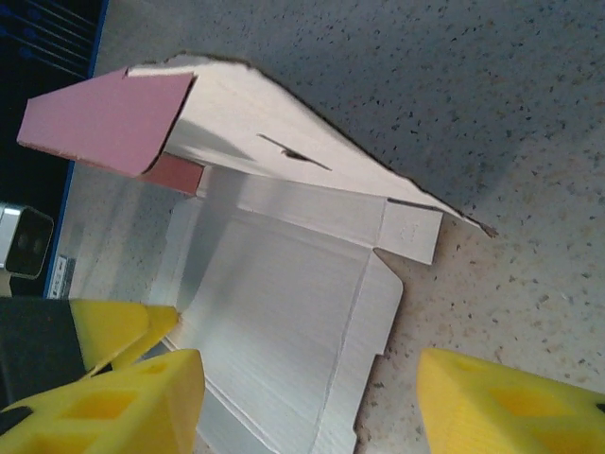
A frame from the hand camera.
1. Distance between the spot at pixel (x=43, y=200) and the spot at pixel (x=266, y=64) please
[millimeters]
589
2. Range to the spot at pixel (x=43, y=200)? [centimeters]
66.8
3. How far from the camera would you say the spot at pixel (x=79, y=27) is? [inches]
27.9
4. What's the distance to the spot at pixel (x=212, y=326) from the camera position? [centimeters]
27.4
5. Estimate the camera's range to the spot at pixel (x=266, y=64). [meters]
0.288
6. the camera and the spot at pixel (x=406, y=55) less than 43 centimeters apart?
yep
